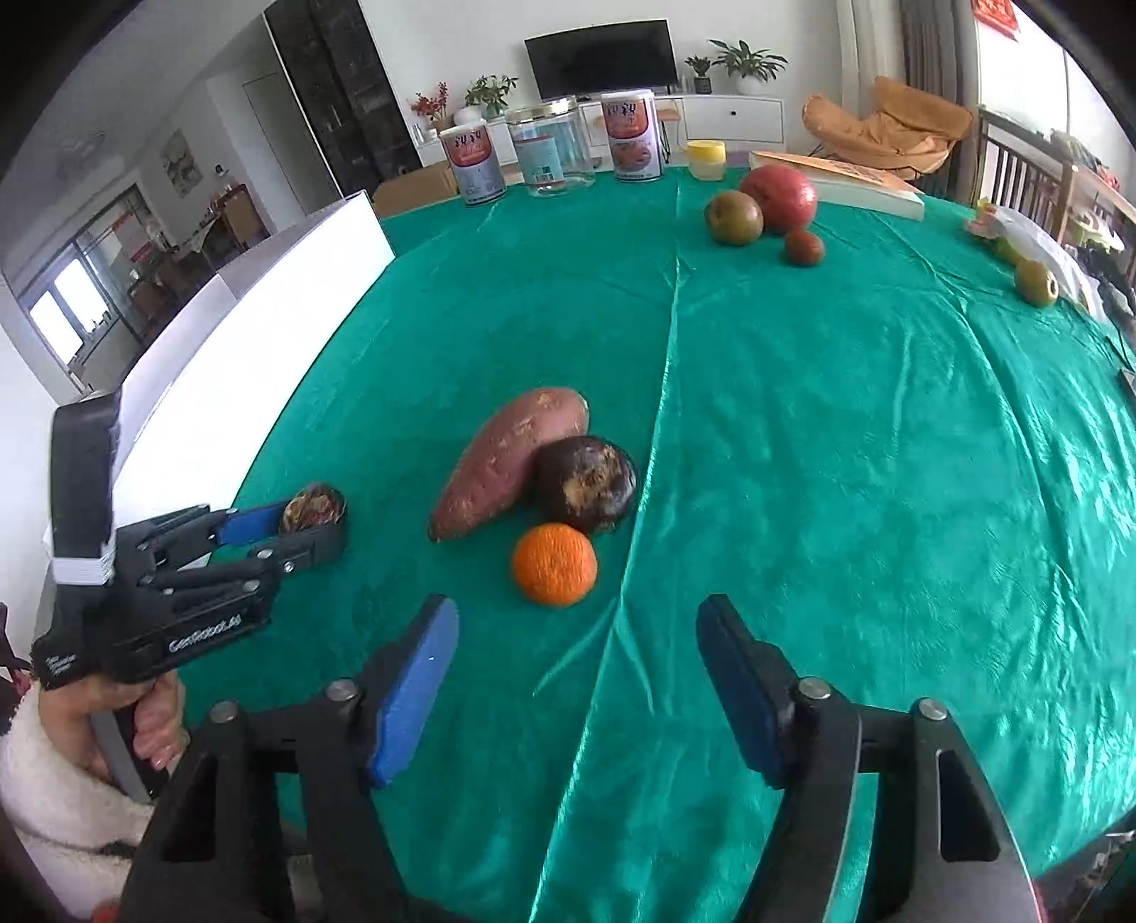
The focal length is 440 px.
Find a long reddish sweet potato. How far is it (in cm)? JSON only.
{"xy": [487, 482], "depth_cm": 17.1}
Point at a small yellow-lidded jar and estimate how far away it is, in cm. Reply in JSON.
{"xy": [708, 155], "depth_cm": 36.6}
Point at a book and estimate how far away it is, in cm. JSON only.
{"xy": [842, 184], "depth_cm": 30.5}
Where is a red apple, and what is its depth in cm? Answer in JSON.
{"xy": [782, 190], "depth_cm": 25.1}
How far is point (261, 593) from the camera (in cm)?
14.9
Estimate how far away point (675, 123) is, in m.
1.821
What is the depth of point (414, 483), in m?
0.215
